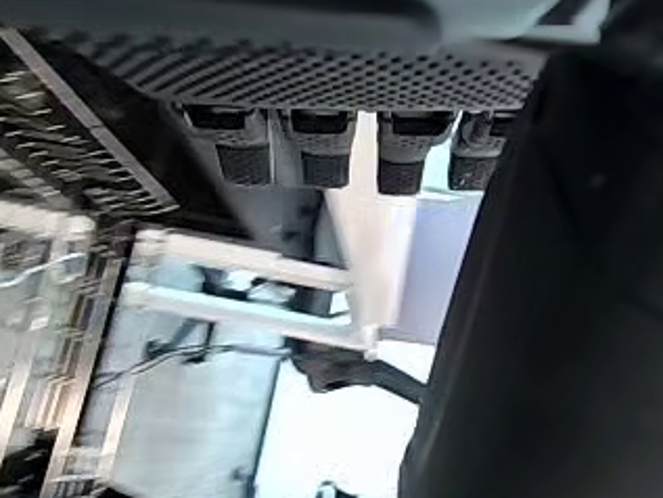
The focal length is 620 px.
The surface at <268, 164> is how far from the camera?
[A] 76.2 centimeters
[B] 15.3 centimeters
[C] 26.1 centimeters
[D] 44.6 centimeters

B

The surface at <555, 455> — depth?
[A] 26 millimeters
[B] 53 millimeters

B

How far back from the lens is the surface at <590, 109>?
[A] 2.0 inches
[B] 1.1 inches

A

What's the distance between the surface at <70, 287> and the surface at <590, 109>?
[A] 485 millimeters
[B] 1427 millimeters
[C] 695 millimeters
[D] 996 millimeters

C

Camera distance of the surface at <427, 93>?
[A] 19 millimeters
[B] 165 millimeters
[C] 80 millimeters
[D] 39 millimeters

C

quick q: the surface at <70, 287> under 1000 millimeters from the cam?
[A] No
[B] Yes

B

